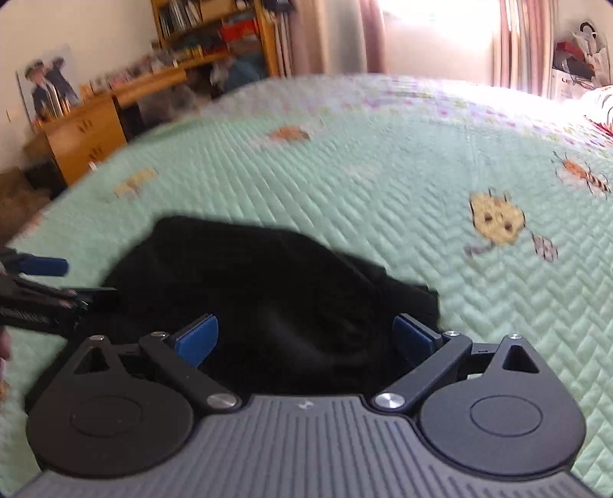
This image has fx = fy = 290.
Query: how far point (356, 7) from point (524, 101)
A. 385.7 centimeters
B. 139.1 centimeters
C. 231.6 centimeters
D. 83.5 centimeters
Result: B
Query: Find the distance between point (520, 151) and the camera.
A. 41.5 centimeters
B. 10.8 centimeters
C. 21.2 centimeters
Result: A
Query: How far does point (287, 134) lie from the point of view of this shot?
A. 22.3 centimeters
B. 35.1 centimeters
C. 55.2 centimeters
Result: C
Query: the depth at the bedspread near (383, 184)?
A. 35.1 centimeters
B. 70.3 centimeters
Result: A
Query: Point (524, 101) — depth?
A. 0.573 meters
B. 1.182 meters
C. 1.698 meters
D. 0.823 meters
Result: D
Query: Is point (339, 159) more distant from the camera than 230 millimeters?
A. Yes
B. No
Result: A
